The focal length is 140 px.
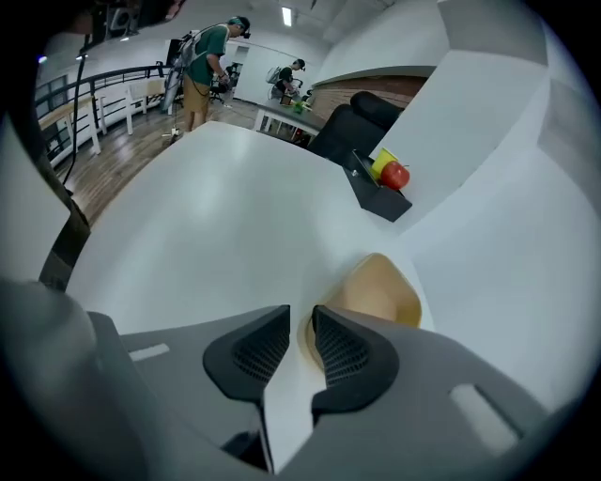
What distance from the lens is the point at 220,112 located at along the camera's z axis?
246.2cm

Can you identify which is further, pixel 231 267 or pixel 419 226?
pixel 419 226

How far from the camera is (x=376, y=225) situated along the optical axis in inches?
14.11

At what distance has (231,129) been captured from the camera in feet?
1.183

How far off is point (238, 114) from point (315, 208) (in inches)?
163.25

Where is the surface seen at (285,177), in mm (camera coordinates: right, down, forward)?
(-33, -134, 313)

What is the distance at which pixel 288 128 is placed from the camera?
3.340 metres

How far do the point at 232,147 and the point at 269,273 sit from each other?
1.069 feet

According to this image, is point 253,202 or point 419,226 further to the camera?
point 419,226

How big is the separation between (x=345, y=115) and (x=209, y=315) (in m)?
1.116

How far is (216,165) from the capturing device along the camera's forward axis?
0.795 ft

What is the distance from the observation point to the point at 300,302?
170mm

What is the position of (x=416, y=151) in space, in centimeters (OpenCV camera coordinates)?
(38.2, -27.4, 34.8)

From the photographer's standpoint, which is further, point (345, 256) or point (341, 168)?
point (341, 168)

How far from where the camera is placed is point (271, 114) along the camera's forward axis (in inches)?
34.51

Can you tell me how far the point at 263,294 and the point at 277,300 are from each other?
0.018 m

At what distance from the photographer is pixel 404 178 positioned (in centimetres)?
31.8
